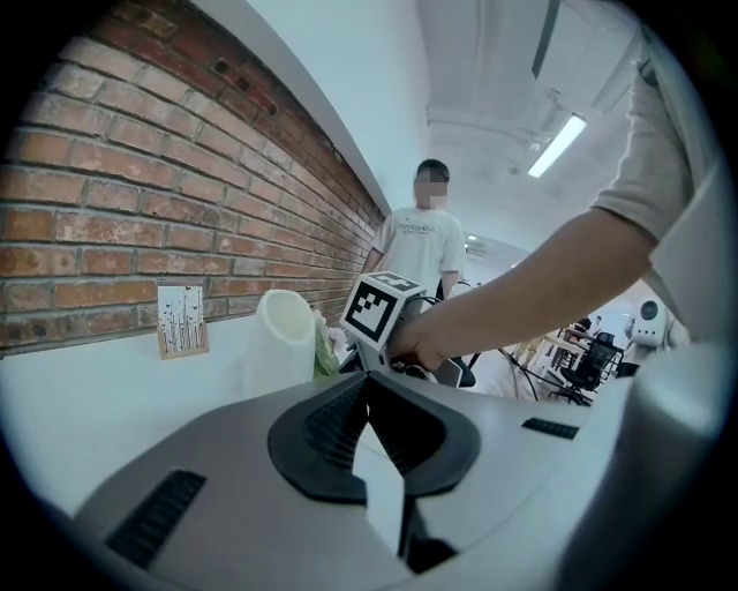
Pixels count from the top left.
**Question:** I want to know how far the point at column 408, row 390 is from the camera. I need it in inches. Digits only.
**Answer:** 3.1

**Question:** How much larger is the depth of the point at column 343, row 267 than that of the point at column 234, row 247, in inches? Digits only.
**Answer:** 24.7

**Question:** Check whether the distance from the camera to the point at column 353, row 245 is below 60 inches.
**Answer:** yes

**Question:** From where this photo was taken, how far away is the point at column 397, row 200, in inches? Digits only.
**Answer:** 46.3

**Question:** Which lies at a shorter distance from the camera: the point at column 319, row 245 or the point at column 456, row 304?
**Answer:** point at column 456, row 304

**Question:** Work out how far the point at column 234, row 247 is from the point at column 353, row 245. I need it in inches. Digits only.
**Answer:** 29.3

**Question:** Judging from the image, how far is the point at column 397, row 200 from the point at column 456, row 304, in inches? Digits only.
**Answer:** 48.3

